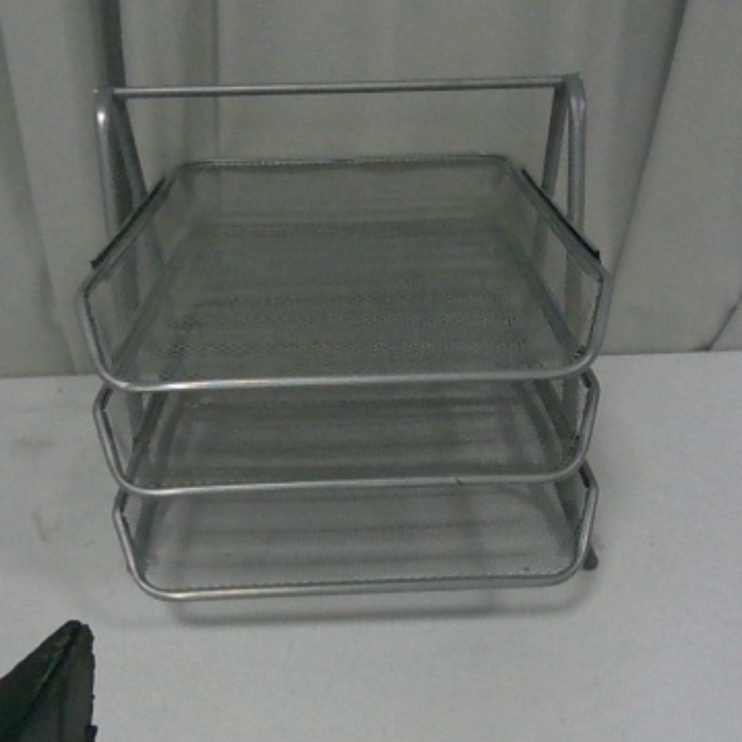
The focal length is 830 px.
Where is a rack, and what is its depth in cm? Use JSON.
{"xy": [441, 420], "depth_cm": 66.3}
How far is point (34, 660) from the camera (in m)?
0.089
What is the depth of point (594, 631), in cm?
46.9
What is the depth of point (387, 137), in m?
0.638
